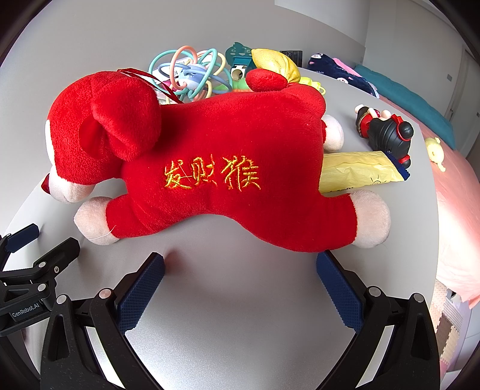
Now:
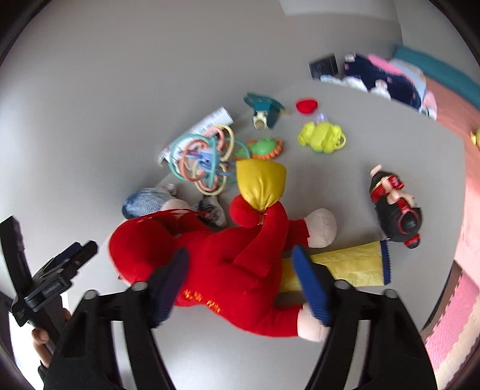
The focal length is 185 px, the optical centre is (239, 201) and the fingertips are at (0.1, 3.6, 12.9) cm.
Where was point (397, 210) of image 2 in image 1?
[391, 124]
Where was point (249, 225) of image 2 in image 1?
[275, 90]
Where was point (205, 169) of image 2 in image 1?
[192, 80]
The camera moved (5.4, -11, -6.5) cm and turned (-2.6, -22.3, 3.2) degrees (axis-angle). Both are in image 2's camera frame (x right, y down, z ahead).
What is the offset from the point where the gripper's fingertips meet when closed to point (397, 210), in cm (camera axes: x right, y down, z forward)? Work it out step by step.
In image 1: (391, 124)
Lens distortion: too large to triangulate
Depth ≈ 12.7 cm
Right of the camera ≈ 14.9 cm
Down from the camera ≈ 0.8 cm
From the fingertips = (right, down, depth) - fingertips = (14.9, 0.8, 12.7) - (0.1, 3.6, 12.9) = (14.8, -2.8, -0.2) cm
Between the fingers? no
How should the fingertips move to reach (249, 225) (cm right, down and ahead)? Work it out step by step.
In image 1: (275, 90)
Lens distortion: too large to triangulate
Depth ≈ 15.8 cm
Right of the camera = (x - centre x) × depth / focal length = (249 - 239) × 15.8 / 185 = 0.9 cm
Down from the camera = (y - centre y) × depth / focal length = (225 - 201) × 15.8 / 185 = 2.0 cm
From the fingertips = (right, down, depth) - fingertips = (0.9, 2.0, 15.8) - (0.1, 3.6, 12.9) = (0.8, -1.6, 2.9) cm
Between the fingers? no
